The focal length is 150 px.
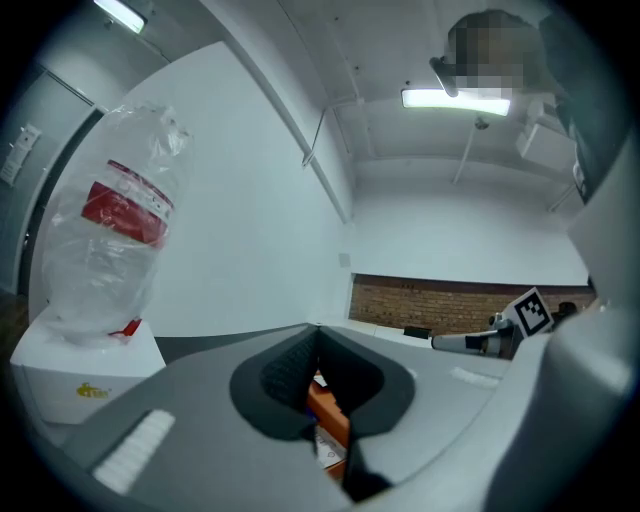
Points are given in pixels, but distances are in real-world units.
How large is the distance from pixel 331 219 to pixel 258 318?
49.10 inches

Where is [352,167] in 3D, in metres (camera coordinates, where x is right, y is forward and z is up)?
(0.561, 2.075, 1.354)

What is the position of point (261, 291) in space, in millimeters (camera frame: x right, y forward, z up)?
(-301, 799, -199)

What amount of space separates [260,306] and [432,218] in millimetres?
2241

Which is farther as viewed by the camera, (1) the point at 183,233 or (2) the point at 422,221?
(2) the point at 422,221

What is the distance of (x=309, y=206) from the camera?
118.6cm

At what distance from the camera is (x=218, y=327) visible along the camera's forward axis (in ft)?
1.856

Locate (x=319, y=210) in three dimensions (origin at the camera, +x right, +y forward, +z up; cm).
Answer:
(3.4, 135.4, 41.9)

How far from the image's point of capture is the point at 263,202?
0.762m

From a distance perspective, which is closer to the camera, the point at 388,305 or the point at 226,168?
the point at 226,168

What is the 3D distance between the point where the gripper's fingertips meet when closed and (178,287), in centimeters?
59.1

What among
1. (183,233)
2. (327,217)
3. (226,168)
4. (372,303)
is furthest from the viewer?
(372,303)

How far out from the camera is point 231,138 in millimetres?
523

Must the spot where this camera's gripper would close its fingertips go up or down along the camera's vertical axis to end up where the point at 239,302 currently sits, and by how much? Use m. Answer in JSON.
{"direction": "down", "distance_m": 0.174}

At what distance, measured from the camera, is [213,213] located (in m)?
0.526

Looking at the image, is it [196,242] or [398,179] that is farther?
[398,179]

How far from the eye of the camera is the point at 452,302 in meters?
1.475

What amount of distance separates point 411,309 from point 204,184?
89.20 inches

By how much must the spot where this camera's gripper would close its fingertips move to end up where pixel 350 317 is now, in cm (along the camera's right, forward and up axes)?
(47.4, 186.4, -80.3)

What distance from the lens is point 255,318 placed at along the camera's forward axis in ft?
2.499

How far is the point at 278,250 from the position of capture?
2.963 feet

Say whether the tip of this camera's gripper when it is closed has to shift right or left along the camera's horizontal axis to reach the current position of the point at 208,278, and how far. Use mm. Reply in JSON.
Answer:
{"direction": "left", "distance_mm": 440}

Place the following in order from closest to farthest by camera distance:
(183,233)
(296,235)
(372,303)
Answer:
(183,233) → (296,235) → (372,303)

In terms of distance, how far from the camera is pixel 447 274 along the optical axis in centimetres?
148.7

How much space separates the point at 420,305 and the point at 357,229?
1340 millimetres

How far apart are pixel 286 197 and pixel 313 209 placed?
1.212 ft

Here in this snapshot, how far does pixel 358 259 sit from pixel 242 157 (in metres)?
1.759
